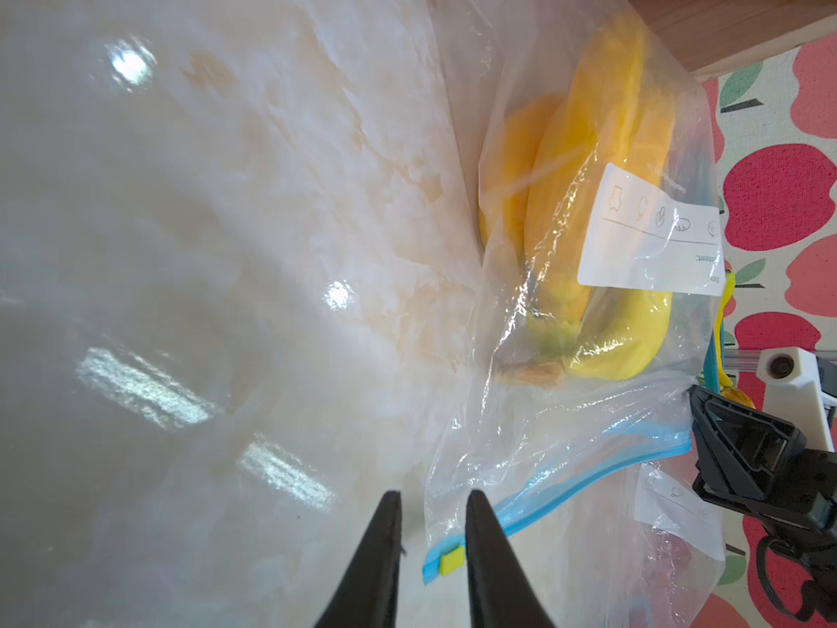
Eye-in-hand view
For a viewer looking at a mirror reflection of this photo, which item sits on the right-hand side, the blue zip strip at 430,572 or the white label at 653,238?
a) the blue zip strip
b) the white label
a)
Sweeping a ruler's edge top-to-bottom across the picture, which object does it meet first, the blue zip strip at 430,572 or the white label at 653,238?
a) the white label
b) the blue zip strip
a)
To guide a person at the camera from the blue zip strip at 430,572 to the white label at 653,238, do I say go right or left?
a) left
b) right
b)
Within the frame, could more equal-width items be lined up side by side to the left of the bag at 604,273 than to its right?
a) yes
b) no
a)
On which side should I place a label so it sits over the bag at 604,273, right or left?
a) right
b) left
a)
Trimming the image from the top edge downward, which of the blue zip strip at 430,572 or the white label at 653,238 stays visible longer?
a) the white label
b) the blue zip strip
b)
